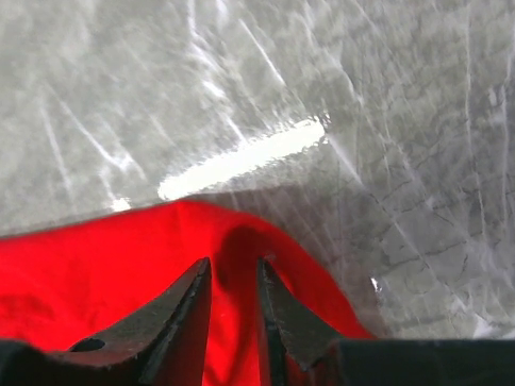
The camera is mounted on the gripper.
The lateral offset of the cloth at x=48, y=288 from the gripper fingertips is 10.7 cm left.
